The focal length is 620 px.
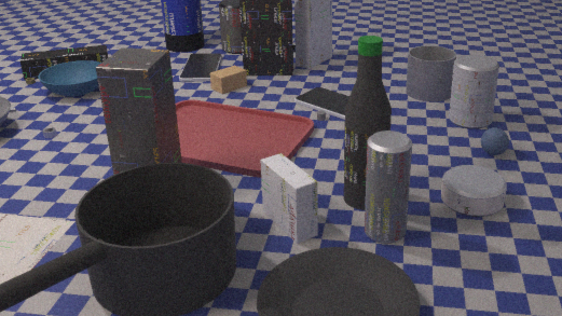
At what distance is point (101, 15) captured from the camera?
1689mm

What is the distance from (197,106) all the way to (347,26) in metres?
0.576

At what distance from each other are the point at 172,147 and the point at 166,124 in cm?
3.8

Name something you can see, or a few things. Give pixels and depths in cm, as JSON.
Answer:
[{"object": "box", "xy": [139, 108], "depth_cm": 76.3}, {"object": "can", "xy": [474, 190], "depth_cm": 80.6}]

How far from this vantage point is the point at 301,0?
123.9 cm

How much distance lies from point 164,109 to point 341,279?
12.05 inches

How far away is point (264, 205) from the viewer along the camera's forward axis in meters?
0.833

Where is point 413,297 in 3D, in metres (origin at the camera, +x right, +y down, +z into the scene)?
(0.141, 0.147, 0.661)

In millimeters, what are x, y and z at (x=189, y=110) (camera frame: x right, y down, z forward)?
(-164, -86, 1128)

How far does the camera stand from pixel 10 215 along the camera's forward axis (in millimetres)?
859

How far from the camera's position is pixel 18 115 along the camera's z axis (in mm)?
1136

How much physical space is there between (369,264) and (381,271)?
0.055 ft

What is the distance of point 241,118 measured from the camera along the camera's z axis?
1094 millimetres

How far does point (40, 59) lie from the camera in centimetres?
127.6

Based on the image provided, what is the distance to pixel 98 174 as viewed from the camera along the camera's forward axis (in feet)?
3.106
